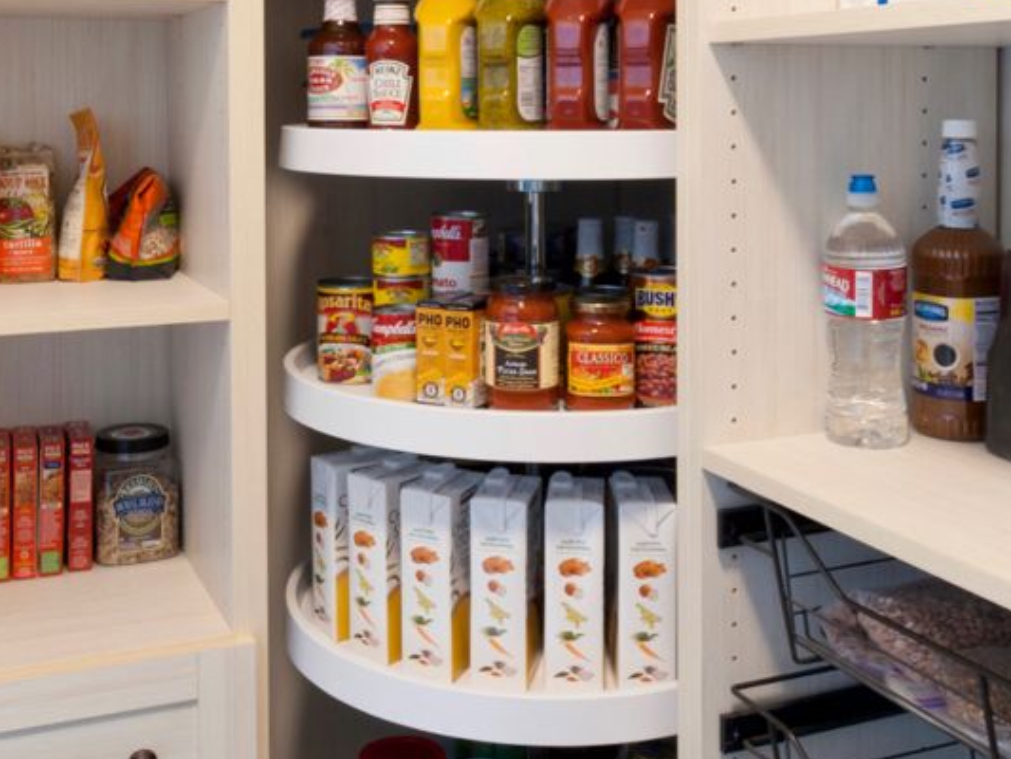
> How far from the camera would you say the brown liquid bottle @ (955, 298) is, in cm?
around 161.3 cm
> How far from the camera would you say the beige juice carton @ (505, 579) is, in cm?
around 182.4 cm
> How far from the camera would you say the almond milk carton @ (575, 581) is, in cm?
around 179.9 cm
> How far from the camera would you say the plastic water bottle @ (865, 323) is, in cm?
around 168.7 cm
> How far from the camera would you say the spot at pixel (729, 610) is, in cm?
around 170.6 cm
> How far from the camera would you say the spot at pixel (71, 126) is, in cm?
around 217.3 cm
